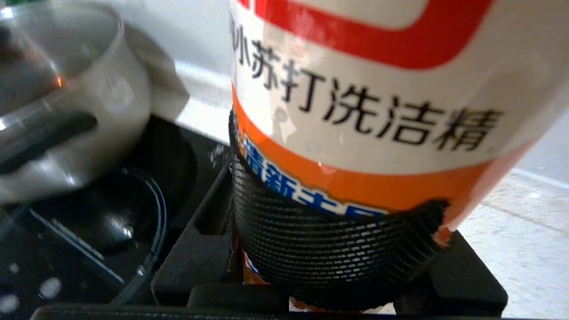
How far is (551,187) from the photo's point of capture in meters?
0.256

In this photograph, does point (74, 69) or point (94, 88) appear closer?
point (94, 88)

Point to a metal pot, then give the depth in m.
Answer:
(67, 102), 0.259 m

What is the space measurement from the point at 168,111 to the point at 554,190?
450 millimetres

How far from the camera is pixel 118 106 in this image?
0.304 m

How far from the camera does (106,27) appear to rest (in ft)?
1.128

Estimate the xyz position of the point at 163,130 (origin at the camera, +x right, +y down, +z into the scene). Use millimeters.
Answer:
(-164, -46, 387)

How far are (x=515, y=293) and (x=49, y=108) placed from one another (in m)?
0.417

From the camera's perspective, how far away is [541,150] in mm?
249

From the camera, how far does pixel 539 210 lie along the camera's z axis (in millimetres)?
260

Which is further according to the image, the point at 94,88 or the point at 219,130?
the point at 219,130

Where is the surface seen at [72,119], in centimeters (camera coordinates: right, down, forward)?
(-19.5, -4.1, 26.1)

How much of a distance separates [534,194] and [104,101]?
0.422m

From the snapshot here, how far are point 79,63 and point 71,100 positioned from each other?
0.160 m

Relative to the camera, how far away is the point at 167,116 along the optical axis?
0.408m

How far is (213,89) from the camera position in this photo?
391mm

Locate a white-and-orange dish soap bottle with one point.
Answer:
(377, 89)

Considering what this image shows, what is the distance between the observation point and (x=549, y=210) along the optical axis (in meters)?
0.259
